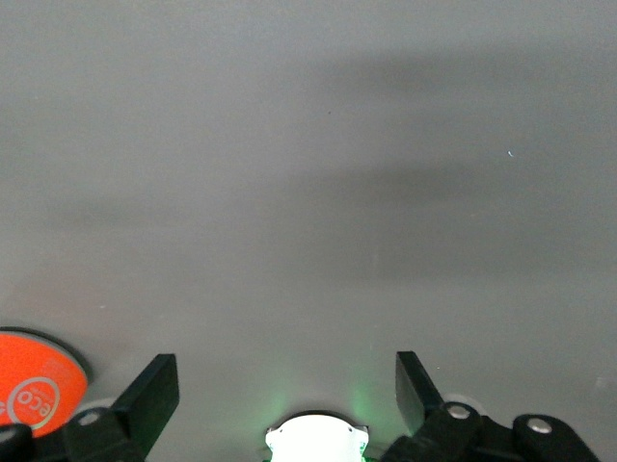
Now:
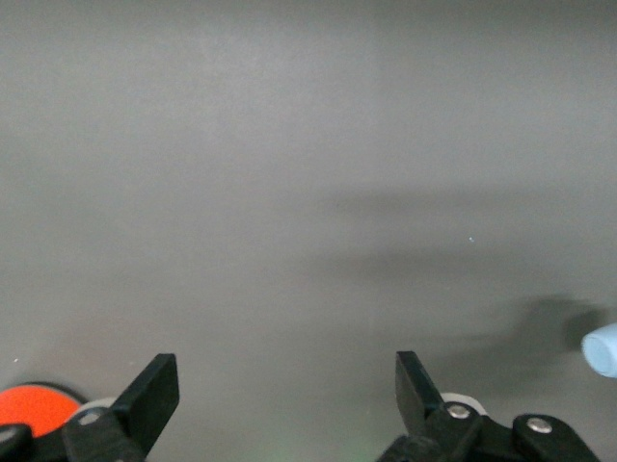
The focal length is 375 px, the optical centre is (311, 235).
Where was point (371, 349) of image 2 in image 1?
[375, 286]
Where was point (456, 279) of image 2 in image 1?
[484, 204]
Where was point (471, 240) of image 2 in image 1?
[511, 153]
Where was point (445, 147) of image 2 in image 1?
[489, 15]
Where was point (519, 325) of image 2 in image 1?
[556, 256]
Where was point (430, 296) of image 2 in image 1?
[449, 226]
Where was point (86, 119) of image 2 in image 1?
out of view
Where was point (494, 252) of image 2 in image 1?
[539, 169]
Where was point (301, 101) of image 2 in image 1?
out of view
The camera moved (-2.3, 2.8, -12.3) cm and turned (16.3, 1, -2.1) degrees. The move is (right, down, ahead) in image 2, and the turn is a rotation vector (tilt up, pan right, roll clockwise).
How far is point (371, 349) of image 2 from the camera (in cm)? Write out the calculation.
Same point in image 1: (375, 286)
Lens distortion: small
Corrected for the turn = (375, 286) rotated by (-16.3, -1, 2.1) degrees = (369, 404)
Shift in y = 404 - 349 = 55 px
Pixels from centre = 404 - 235 = 169 px
Depth = (focal length * move down - pixels from centre * move ahead) / shift = (375 * 2.8 - 169 * (-12.3)) / 55 = (1050 - (-2078.7)) / 55 = 3128.7 / 55 = 56.9 cm
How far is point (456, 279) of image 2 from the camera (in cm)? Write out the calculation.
Same point in image 1: (484, 204)
Lens distortion: small
Corrected for the turn = (484, 204) rotated by (-16.3, -1, 2.1) degrees = (478, 318)
Shift in y = 318 - 279 = 39 px
Pixels from centre = 318 - 235 = 83 px
Depth = (focal length * move down - pixels from centre * move ahead) / shift = (375 * 2.8 - 83 * (-12.3)) / 39 = (1050 - (-1020.9)) / 39 = 2070.9 / 39 = 53.1 cm
